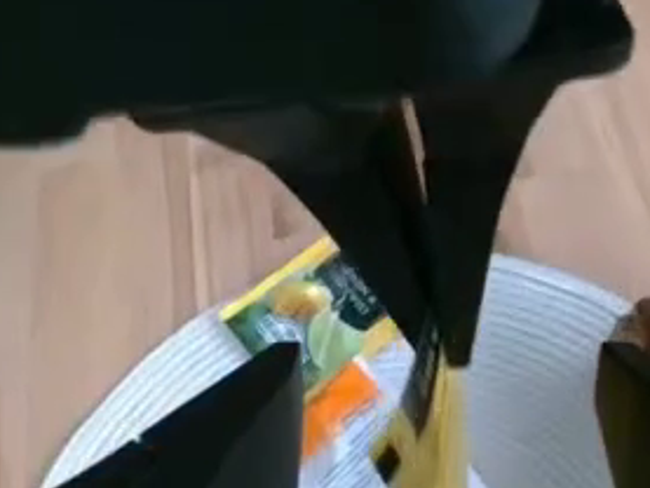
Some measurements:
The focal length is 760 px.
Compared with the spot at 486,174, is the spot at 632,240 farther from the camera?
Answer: Yes
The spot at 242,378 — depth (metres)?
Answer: 0.09 metres
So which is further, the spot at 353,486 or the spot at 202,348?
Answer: The spot at 202,348
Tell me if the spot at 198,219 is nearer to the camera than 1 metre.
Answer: Yes
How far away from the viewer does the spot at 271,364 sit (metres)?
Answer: 0.10 metres
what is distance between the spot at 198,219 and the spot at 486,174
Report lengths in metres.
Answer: 0.32 metres
